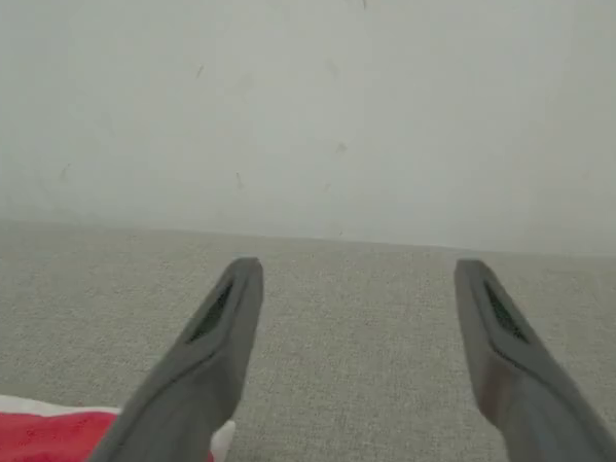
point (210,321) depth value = 9.1 centimeters
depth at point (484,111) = 49.8 centimeters
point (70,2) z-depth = 52.9 centimeters
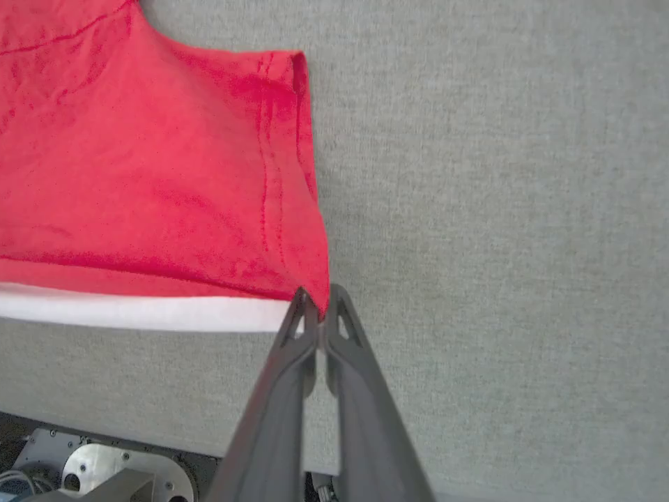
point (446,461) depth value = 16.4 centimeters
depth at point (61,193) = 16.6 centimeters
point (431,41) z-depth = 16.7 centimeters
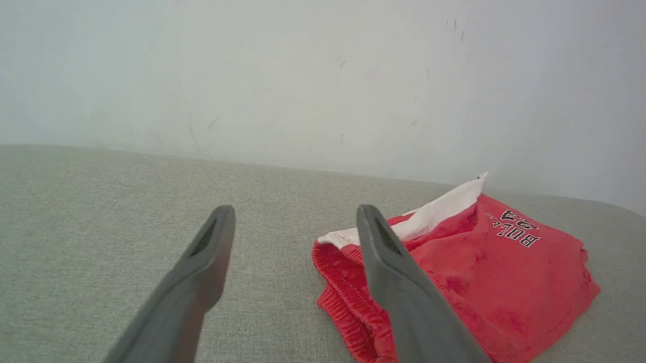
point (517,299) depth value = 23.7 centimeters
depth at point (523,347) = 20.7 centimeters
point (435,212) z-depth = 32.5 centimeters
